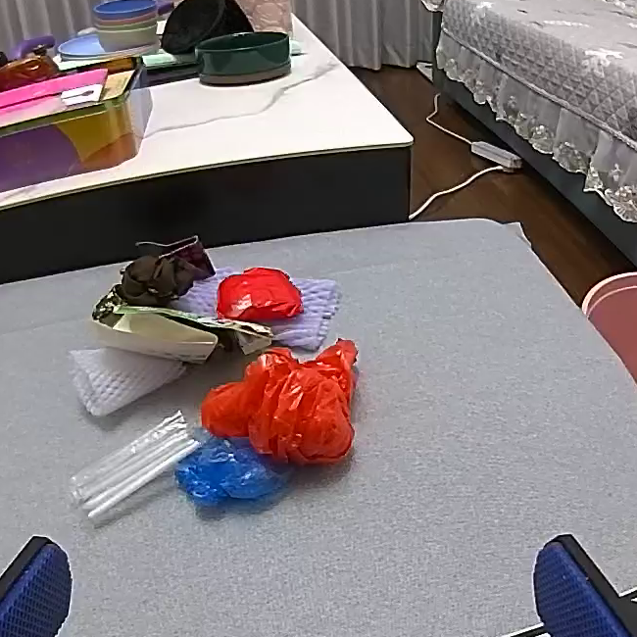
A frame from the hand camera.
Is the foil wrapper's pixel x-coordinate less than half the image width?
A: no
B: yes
B
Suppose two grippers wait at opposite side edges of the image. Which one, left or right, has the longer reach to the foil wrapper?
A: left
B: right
B
